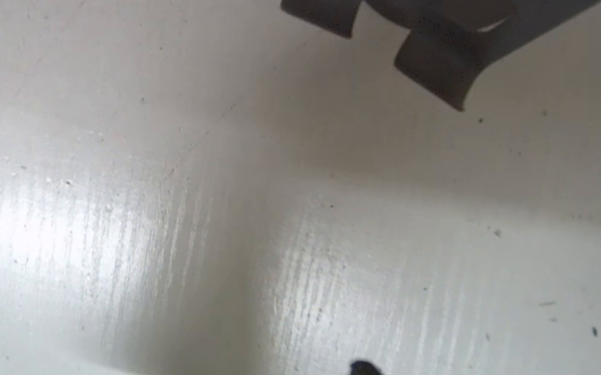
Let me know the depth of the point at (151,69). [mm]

About 166 mm.

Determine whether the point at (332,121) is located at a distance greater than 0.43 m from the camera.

no

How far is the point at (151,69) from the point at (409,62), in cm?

Straight line: 8.1 cm.

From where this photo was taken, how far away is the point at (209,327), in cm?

Maybe 19.1 cm.

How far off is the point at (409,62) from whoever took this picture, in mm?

Roughly 147 mm from the viewpoint.

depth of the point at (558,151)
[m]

The depth is 0.183 m.

